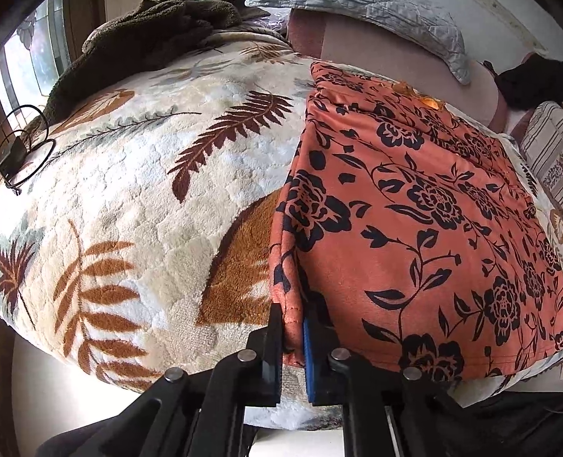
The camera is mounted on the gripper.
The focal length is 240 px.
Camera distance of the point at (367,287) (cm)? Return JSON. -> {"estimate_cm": 14.1}
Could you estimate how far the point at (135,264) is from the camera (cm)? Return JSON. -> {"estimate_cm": 13.4}
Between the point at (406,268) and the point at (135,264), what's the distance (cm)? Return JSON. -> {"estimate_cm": 19.0}
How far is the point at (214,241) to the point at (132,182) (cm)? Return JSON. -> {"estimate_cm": 9.9}
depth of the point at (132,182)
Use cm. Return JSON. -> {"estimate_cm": 17.0}
